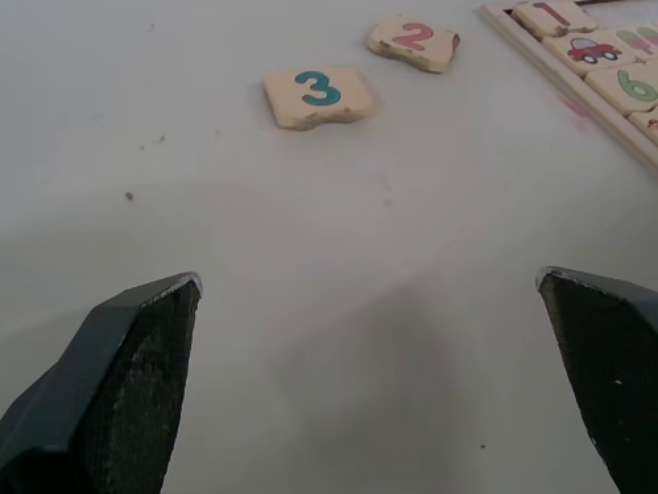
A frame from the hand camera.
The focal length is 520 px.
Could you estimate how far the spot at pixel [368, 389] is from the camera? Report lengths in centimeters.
Somewhere near 12.1 centimeters.
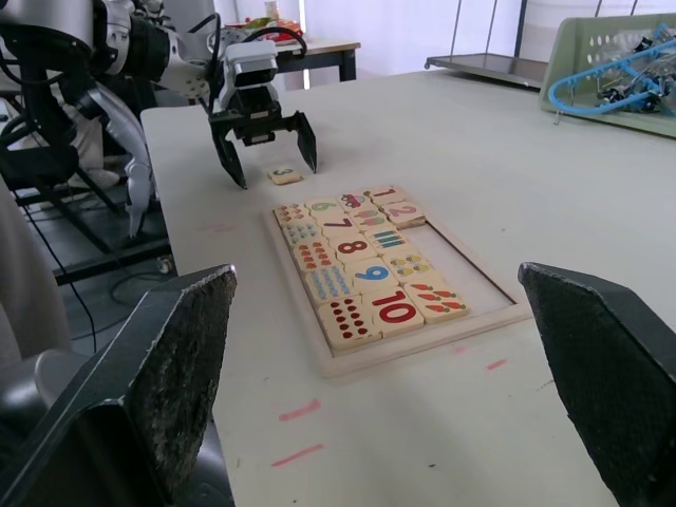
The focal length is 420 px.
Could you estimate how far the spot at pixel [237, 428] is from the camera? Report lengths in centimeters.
Somewhere near 19.0 centimeters.
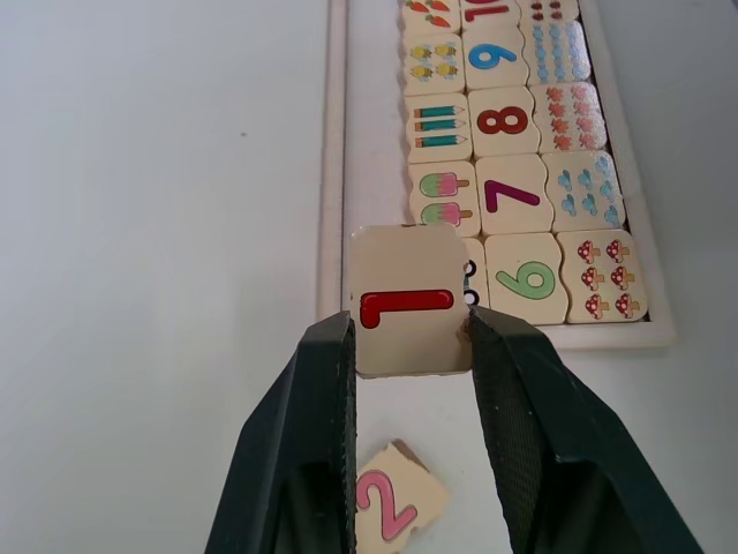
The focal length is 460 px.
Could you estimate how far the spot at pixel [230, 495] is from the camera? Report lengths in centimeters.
Somewhere near 5.8 centimeters.
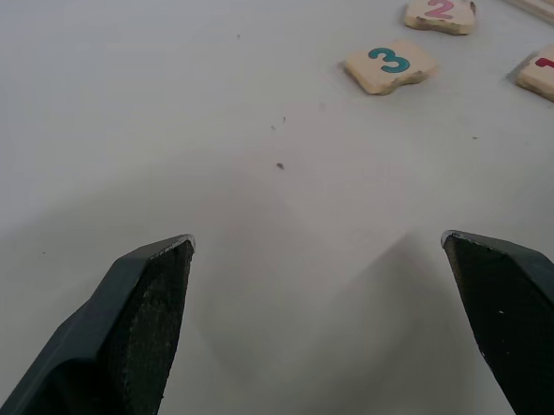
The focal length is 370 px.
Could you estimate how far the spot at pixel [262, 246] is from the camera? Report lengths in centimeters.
Somewhere near 11.2 centimeters.
